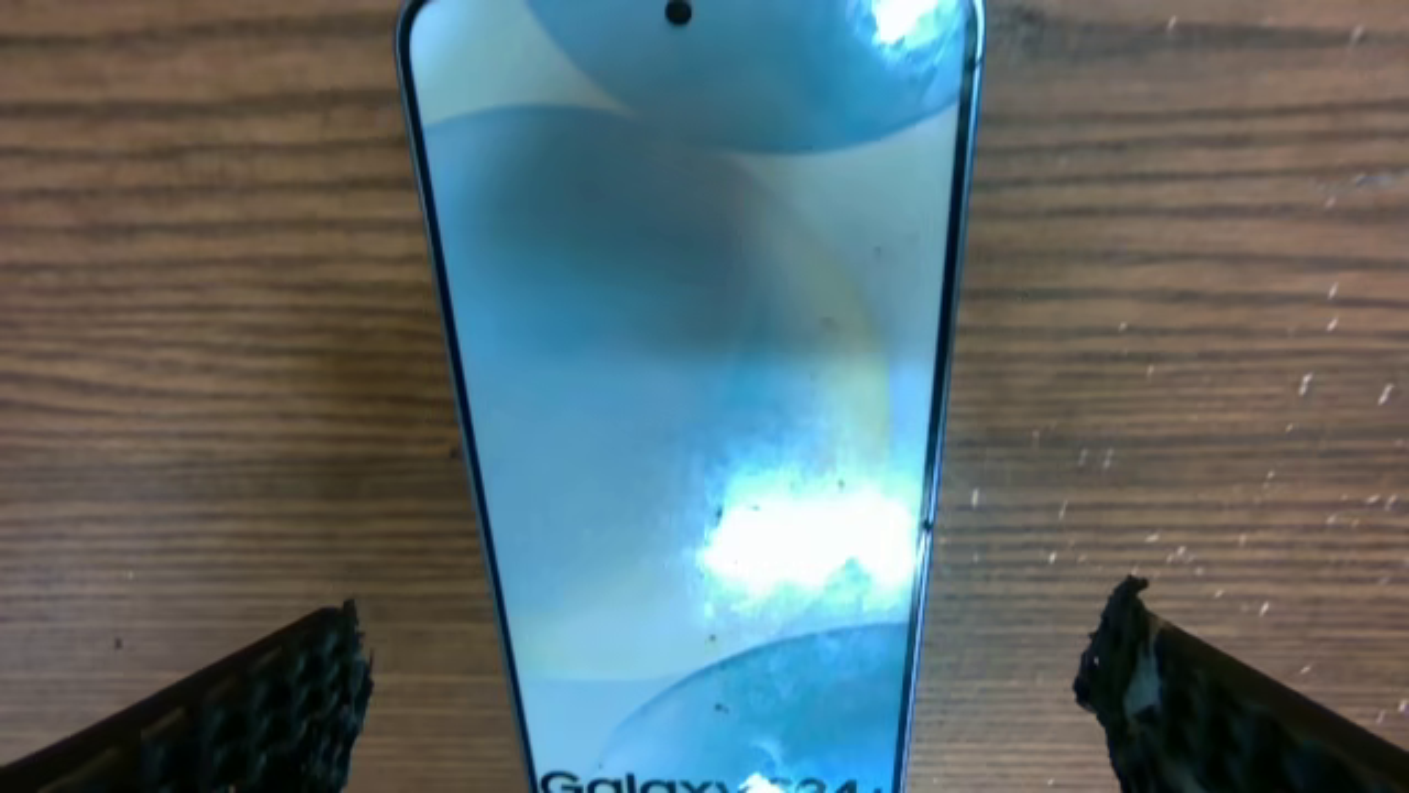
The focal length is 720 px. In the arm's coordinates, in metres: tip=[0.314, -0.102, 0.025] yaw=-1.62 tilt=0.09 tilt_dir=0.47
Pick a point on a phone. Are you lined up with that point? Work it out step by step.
Phone: at (692, 161)
Going straight down, the gripper lands at: (708, 543)
Offset right in the image ~ -0.003 m
Offset up in the image ~ 0.061 m
Image right, in the arm's axes = (cos(yaw), sin(yaw)) = (cos(-1.62), sin(-1.62)) = (-0.049, -0.999)
Image up, in the arm's axes = (-sin(yaw), cos(yaw)) = (0.999, -0.049)
Move = offset right * image right + offset up * image up = -0.003 * (-0.049, -0.999) + 0.061 * (0.999, -0.049) = (0.061, 0.000) m
Goal = tip + move = (0.314, -0.102) + (0.061, 0.000) = (0.375, -0.102) m
Distance to move = sqrt(0.061**2 + 0.000**2) = 0.061 m
Lined up (within 0.02 m)? 0.061 >= 0.02, so no
